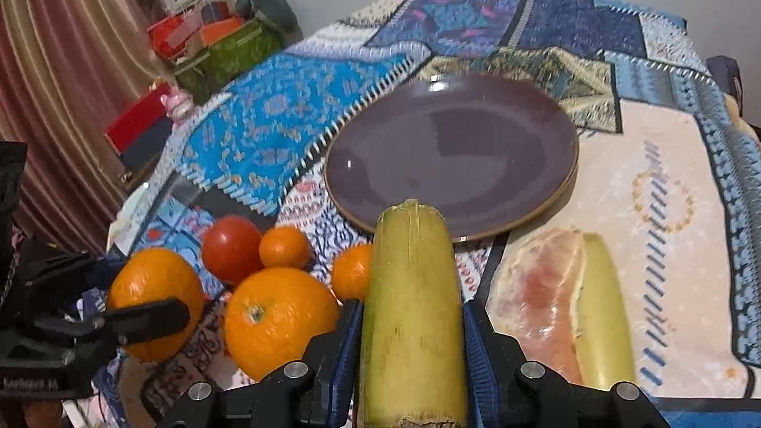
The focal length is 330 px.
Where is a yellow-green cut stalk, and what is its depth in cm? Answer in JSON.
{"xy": [412, 405], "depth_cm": 7.4}
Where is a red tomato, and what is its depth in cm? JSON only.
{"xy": [231, 241], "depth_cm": 18.6}
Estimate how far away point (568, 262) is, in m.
0.14
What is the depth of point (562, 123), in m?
0.21
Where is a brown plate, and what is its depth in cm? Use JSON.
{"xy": [485, 149], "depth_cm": 23.5}
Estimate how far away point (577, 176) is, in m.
0.21
